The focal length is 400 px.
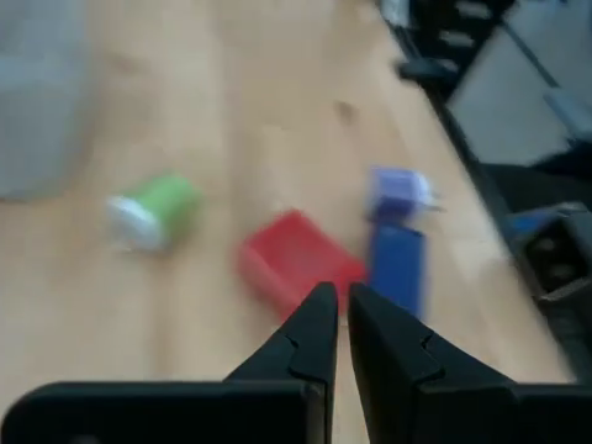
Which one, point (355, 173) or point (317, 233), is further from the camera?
point (355, 173)

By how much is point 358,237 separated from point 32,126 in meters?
0.199

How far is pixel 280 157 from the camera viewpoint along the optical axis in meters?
0.314

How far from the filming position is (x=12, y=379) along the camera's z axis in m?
0.191

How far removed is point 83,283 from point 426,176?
0.261 metres

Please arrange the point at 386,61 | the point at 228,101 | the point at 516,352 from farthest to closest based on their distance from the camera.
1. the point at 386,61
2. the point at 228,101
3. the point at 516,352

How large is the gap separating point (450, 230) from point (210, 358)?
19.5cm

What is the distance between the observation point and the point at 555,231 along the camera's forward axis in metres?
0.242

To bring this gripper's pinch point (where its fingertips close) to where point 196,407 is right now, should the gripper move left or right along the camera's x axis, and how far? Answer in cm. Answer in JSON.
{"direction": "left", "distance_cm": 2.1}

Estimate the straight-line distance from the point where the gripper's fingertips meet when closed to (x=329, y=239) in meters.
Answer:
0.127

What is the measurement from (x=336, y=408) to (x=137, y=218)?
0.149 metres

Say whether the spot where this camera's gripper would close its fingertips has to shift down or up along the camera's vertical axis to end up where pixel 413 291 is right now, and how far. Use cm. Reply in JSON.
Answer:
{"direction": "down", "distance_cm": 2.2}

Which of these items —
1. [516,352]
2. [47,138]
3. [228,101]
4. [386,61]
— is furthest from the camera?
[386,61]

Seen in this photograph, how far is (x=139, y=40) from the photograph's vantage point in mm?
377

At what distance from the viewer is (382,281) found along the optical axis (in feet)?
0.777

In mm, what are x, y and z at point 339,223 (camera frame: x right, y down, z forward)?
(31, 1, 284)

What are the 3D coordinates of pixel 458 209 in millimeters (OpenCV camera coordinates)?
(128, -10, 313)

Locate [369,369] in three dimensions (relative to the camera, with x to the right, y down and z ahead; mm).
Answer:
(16, 31, 84)

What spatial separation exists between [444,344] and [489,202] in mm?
286

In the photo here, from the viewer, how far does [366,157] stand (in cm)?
33.2

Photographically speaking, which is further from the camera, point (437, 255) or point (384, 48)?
point (384, 48)

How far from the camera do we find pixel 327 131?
34.3 centimetres

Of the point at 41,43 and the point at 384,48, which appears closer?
the point at 41,43

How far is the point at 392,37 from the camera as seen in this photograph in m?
0.472

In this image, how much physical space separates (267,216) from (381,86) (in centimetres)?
21.1

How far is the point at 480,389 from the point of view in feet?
0.140

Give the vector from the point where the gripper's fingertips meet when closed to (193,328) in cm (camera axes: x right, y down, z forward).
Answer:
(-6.9, 3.9, 11.2)
